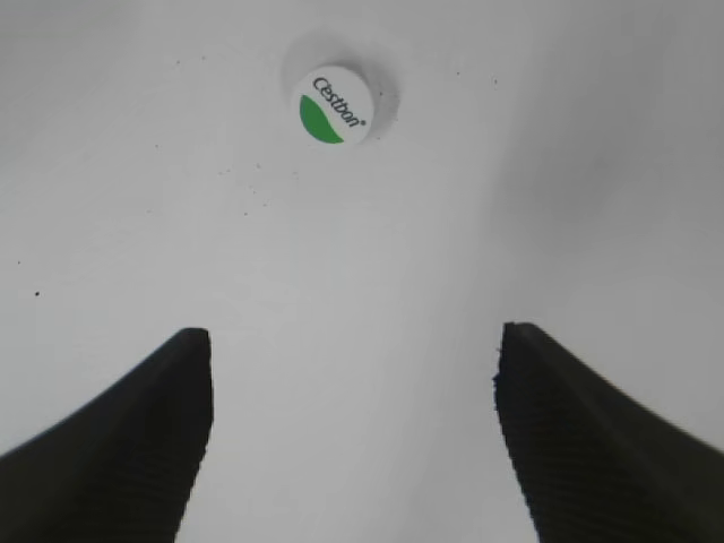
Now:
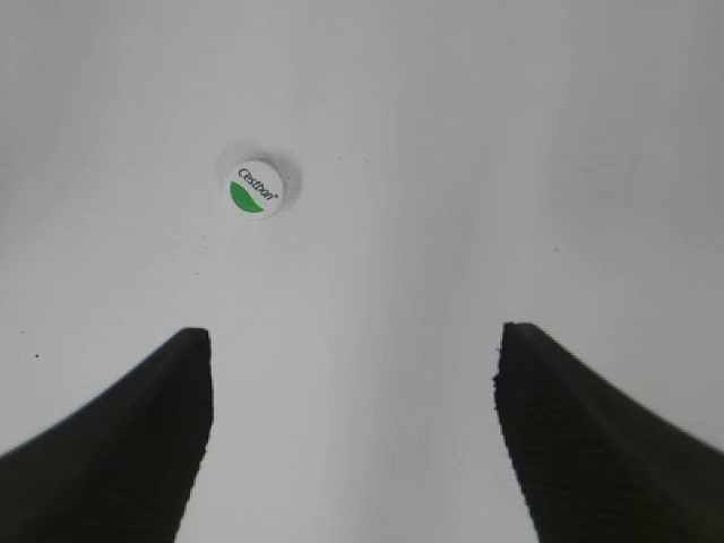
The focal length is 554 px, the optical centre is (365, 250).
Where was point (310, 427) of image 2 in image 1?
[369, 416]
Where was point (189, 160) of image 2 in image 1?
[244, 54]
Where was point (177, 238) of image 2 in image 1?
[220, 163]
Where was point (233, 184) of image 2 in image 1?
[305, 100]
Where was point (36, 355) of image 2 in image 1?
[36, 293]
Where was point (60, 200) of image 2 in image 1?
[65, 94]
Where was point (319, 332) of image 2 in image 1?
[395, 307]
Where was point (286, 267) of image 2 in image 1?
[363, 220]
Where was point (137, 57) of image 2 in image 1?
out of view
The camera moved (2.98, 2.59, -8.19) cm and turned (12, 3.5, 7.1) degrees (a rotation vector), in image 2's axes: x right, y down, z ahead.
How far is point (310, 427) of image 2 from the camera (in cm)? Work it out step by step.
Same point in image 1: (369, 416)
Lens distortion: small
Without the rotation = (369, 416) rotated by (-12, -3.5, -7.1) degrees = (364, 553)
Disparity in y = 553 - 427 = 126 px
Pixels from centre = 553 - 250 = 303 px
Depth = (focal length * move down - pixels from centre * move ahead) / disparity = (554 * 2.59 - 303 * (-8.19)) / 126 = (1434.86 - (-2481.57)) / 126 = 3916.43 / 126 = 31.1 cm
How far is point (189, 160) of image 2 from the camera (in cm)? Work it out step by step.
Same point in image 1: (244, 54)
Lens distortion: small
Without the rotation = (244, 54) rotated by (-12, -3.5, -7.1) degrees = (199, 193)
Disparity in y = 193 - 160 = 33 px
Pixels from centre = 193 - 250 = -57 px
Depth = (focal length * move down - pixels from centre * move ahead) / disparity = (554 * 2.59 - (-57) * (-8.19)) / 33 = (1434.86 - 466.83) / 33 = 968.03 / 33 = 29.3 cm
